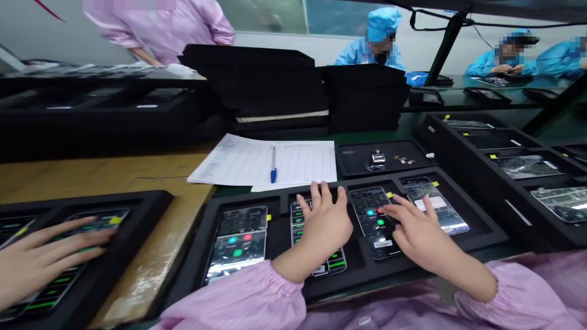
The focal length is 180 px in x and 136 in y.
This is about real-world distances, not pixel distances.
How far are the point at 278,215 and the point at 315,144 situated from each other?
0.939 ft

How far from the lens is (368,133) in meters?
0.591

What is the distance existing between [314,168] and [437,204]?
30.0cm

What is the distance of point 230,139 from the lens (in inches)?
22.52

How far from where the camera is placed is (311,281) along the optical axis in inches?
10.18

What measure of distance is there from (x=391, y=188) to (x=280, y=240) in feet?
0.789

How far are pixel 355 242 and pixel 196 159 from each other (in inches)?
18.35

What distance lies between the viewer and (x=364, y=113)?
549 millimetres

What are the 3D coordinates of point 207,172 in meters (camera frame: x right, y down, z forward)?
(-0.171, 0.019, 0.478)

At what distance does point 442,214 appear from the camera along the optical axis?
273 millimetres

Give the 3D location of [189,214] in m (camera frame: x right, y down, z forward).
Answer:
(-0.172, 0.115, 0.408)

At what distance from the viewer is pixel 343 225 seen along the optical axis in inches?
10.13

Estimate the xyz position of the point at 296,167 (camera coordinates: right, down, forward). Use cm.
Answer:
(1.1, 0.8, 47.1)

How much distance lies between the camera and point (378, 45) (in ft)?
3.173

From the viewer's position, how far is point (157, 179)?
505 mm

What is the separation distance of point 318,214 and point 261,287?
12.0 centimetres

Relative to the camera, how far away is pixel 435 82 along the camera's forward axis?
2.653 ft

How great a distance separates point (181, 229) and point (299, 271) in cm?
24.9
